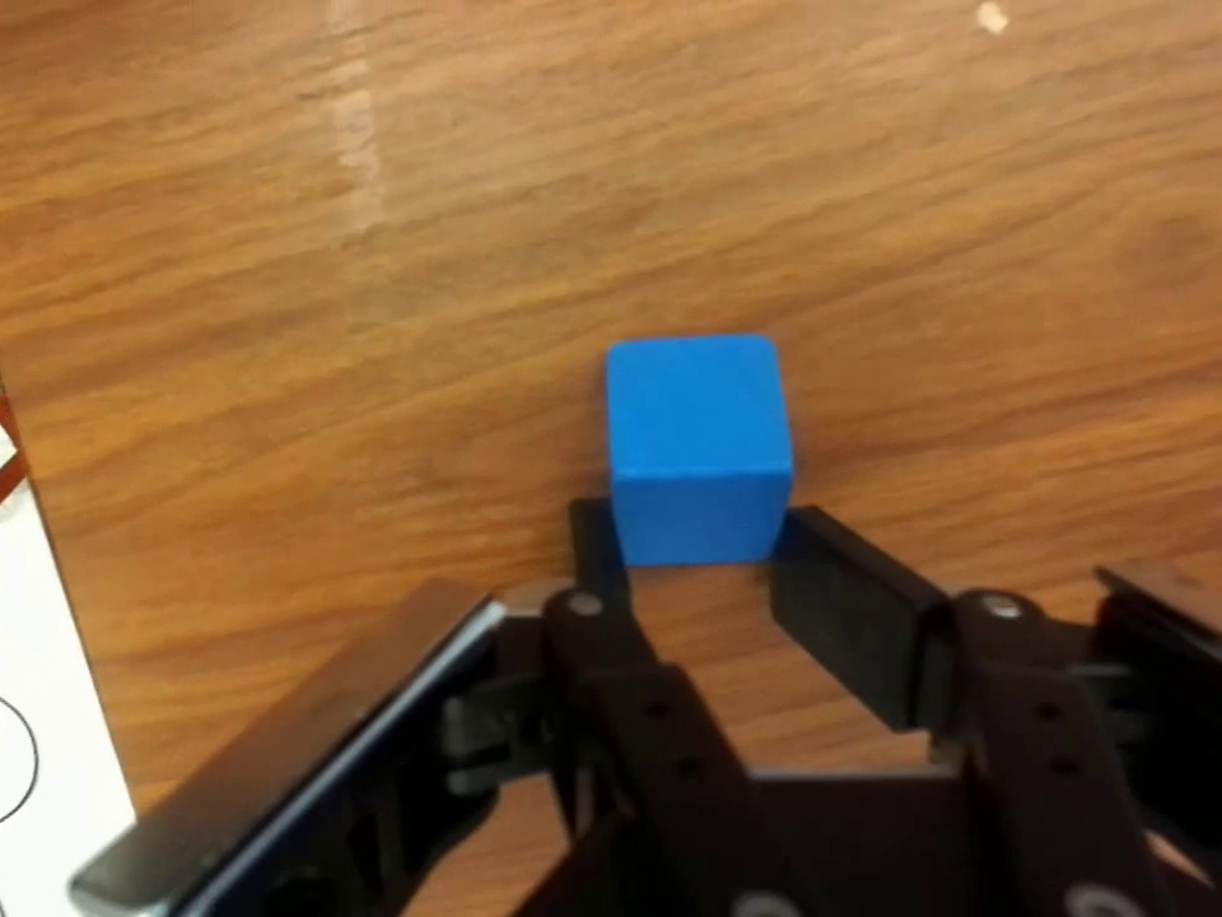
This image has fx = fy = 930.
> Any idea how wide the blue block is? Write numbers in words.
Three centimetres.
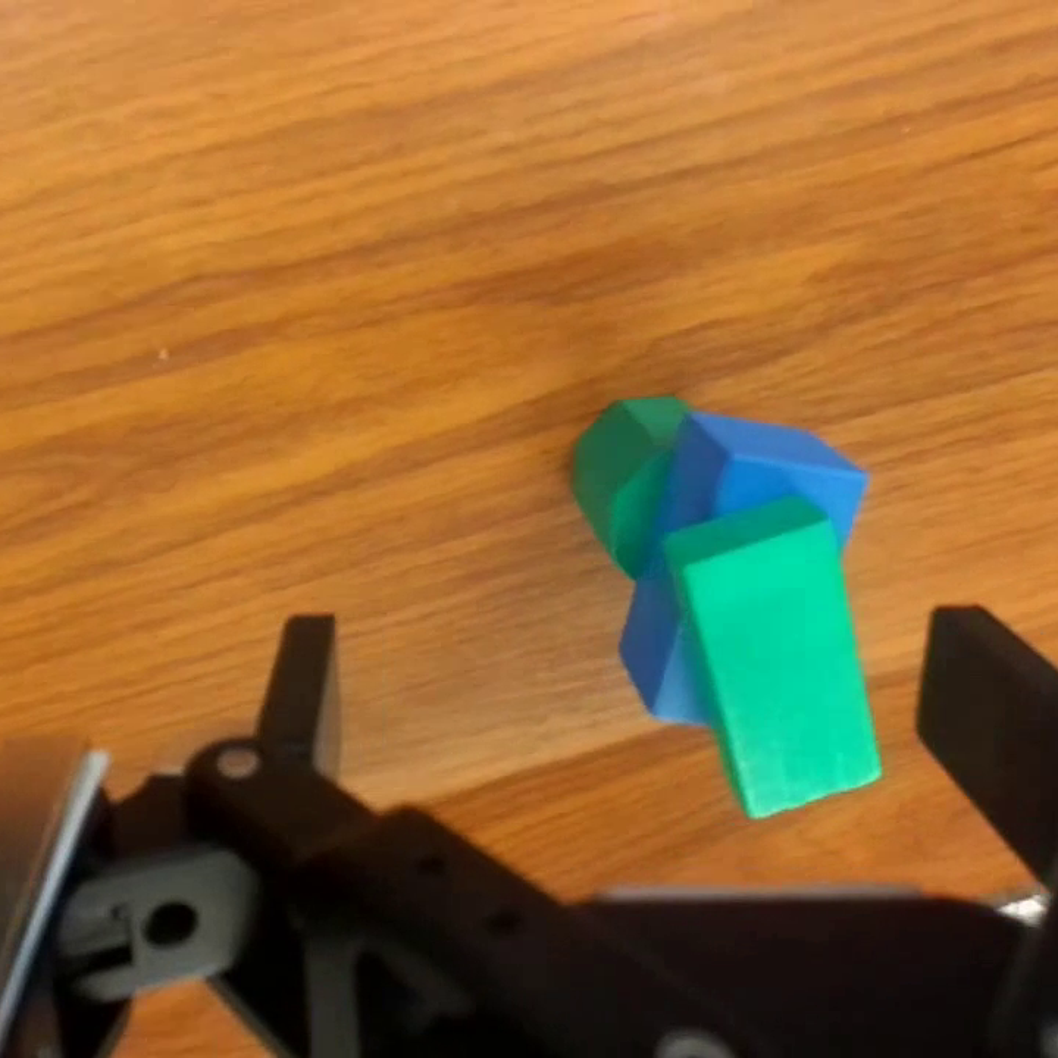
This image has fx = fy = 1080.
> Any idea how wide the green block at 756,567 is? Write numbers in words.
Three centimetres.
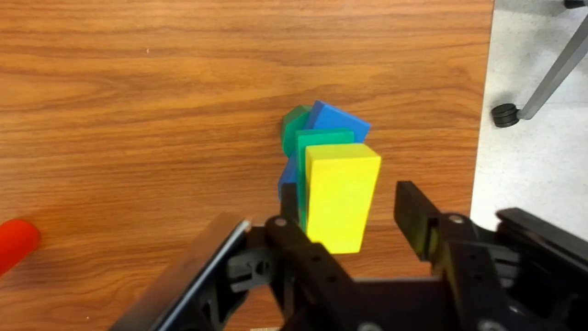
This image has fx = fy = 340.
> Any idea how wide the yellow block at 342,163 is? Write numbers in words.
Three centimetres.
